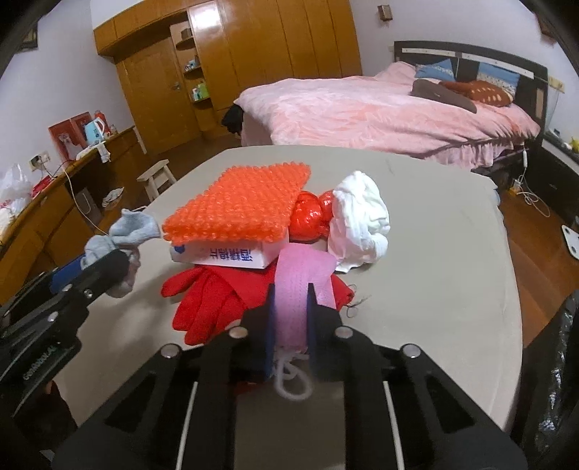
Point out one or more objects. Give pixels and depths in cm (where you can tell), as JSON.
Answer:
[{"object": "black-lined trash bin", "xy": [557, 362]}, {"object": "white box", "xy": [224, 257], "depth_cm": 16.9}, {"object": "white crumpled cloth", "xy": [362, 221], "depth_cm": 14.4}, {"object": "red plastic wad", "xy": [311, 213], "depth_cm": 20.1}, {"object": "red glove", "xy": [214, 300], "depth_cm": 14.9}, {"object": "orange bubble-wrap sheet", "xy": [239, 203], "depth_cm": 16.7}]

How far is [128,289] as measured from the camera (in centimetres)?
11.4

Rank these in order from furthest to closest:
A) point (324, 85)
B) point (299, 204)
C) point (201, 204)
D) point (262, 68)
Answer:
point (262, 68) → point (324, 85) → point (299, 204) → point (201, 204)

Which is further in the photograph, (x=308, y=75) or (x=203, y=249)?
(x=308, y=75)

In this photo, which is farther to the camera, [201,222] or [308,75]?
[308,75]

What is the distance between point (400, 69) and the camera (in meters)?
1.583

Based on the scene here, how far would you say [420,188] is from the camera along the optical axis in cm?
25.5

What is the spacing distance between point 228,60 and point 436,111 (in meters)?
2.713

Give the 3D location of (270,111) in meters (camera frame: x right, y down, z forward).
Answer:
(-0.062, -0.401, 0.622)

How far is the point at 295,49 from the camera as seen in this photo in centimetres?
221.0

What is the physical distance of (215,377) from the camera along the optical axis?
0.185 feet

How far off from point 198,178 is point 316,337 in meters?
0.417

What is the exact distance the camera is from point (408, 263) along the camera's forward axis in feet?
0.583

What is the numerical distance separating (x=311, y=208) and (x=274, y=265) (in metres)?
0.065

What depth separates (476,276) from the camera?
0.148 m

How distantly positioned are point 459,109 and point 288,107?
682 millimetres

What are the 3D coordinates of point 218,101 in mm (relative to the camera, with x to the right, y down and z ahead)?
(-948, -1796, 2421)

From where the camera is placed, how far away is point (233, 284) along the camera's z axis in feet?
0.518
